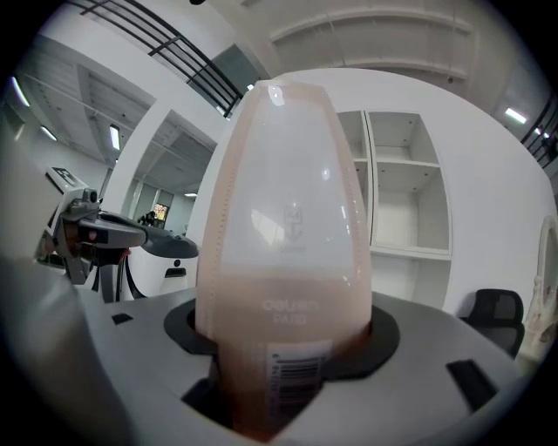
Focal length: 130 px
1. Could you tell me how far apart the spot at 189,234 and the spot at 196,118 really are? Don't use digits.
one hundred forty-one centimetres
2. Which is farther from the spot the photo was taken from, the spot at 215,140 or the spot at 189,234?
the spot at 215,140
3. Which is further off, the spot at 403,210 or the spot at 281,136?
the spot at 403,210
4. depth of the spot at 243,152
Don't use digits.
eight centimetres
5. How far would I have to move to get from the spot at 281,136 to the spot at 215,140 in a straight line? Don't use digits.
one hundred ninety-eight centimetres
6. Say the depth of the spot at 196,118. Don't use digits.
one hundred twenty-two centimetres
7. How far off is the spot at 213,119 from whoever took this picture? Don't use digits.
one hundred forty-two centimetres
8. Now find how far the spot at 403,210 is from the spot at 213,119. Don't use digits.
two hundred twenty centimetres
